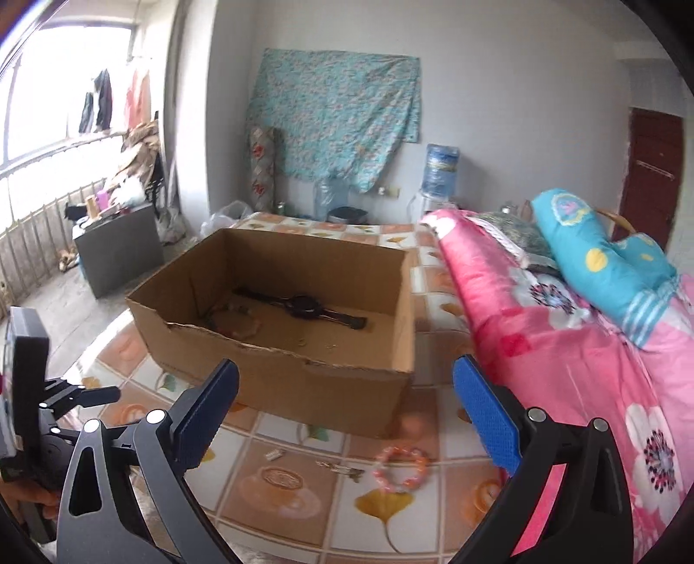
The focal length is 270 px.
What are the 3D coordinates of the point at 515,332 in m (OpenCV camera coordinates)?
(0.258, 0.069, 0.336)

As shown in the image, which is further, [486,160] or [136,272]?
[486,160]

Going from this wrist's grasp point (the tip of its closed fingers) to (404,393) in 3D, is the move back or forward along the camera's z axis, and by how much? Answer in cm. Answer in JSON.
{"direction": "forward", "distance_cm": 6.7}

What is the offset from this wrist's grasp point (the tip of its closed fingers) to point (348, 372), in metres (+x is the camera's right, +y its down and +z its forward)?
(0.003, 0.027, 0.061)

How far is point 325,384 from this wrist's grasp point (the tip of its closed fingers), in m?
0.088

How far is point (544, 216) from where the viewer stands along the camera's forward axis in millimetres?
577

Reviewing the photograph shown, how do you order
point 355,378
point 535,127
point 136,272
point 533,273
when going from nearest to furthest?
point 355,378 < point 533,273 < point 136,272 < point 535,127

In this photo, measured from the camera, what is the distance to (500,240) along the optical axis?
0.595 meters

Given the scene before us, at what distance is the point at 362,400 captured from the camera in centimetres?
20.8

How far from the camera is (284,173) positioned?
2035 millimetres

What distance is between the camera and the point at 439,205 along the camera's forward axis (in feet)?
5.905

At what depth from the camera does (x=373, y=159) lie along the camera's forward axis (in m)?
1.914

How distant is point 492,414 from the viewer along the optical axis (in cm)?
7.2

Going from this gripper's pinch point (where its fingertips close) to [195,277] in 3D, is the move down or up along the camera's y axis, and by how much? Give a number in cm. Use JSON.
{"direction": "up", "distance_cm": 5.1}

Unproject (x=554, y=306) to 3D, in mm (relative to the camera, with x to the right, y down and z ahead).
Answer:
(428, 40, 414)

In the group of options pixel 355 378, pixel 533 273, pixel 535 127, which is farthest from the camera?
pixel 535 127

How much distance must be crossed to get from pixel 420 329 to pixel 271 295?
0.831ft

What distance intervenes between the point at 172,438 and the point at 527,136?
2.553m

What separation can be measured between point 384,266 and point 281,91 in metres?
2.071

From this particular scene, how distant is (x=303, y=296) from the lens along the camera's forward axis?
422mm

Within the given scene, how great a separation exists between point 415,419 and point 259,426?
0.170 meters

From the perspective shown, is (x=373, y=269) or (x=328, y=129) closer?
(x=373, y=269)

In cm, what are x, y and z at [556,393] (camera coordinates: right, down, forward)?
(27.1, 13.6, 23.6)

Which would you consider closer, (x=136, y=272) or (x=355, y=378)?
(x=355, y=378)

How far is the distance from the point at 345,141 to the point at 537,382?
80.53 inches

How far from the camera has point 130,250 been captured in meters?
1.195

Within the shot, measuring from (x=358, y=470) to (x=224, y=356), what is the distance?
167mm
